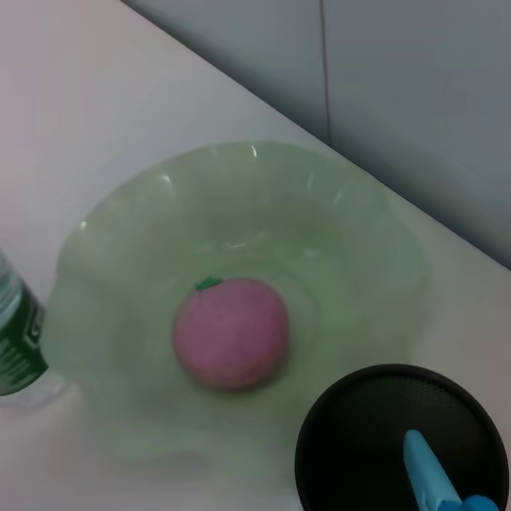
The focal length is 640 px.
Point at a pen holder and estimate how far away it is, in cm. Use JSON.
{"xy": [368, 447], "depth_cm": 26.5}
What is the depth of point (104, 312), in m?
0.387
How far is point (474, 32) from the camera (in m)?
0.339
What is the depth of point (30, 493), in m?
0.357
